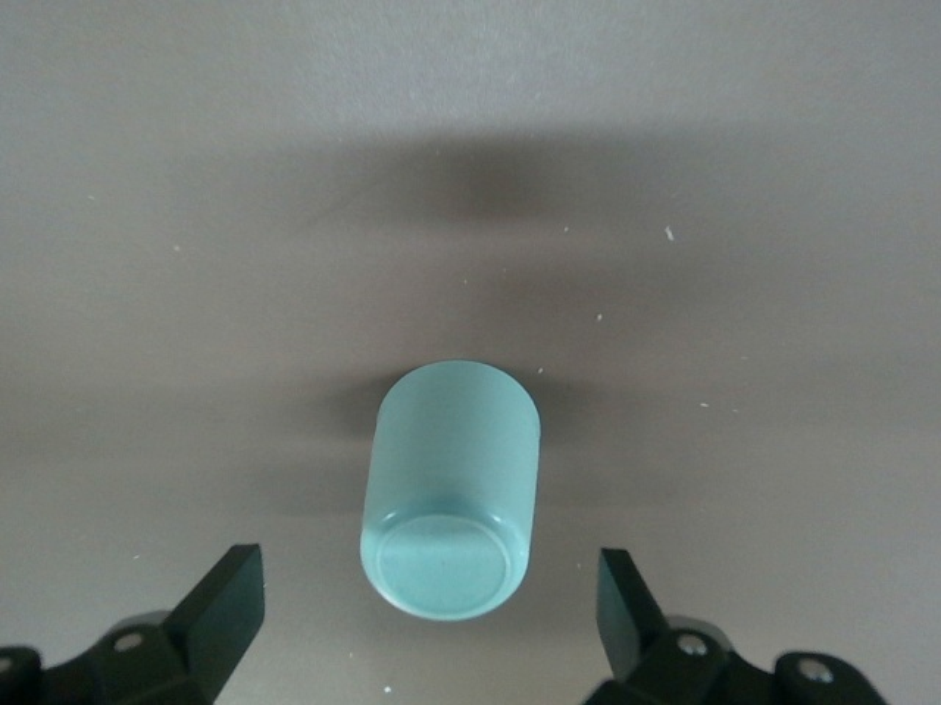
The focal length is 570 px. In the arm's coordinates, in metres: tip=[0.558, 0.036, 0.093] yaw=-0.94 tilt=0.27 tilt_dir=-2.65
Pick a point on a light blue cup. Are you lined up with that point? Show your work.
Light blue cup: pixel (456, 444)
Where the gripper would land: (440, 534)
Gap right in the picture ~ 0.003 m
Gap up in the picture ~ 0.011 m
Picture right, in the arm's axes = (cos(yaw), sin(yaw)) = (cos(-0.94), sin(-0.94)) = (0.590, -0.808)
Picture up, in the arm's axes = (-sin(yaw), cos(yaw)) = (0.808, 0.590)
Move = gap right * picture right + gap up * picture up = 0.003 * (0.590, -0.808) + 0.011 * (0.808, 0.590) = (0.011, 0.004) m
Target = tip + move = (0.558, 0.036) + (0.011, 0.004) = (0.569, 0.040) m
Length of the move = sqrt(0.011**2 + 0.004**2) = 0.012 m
Lined up (within 0.02 m)? 0.012 < 0.02, so yes
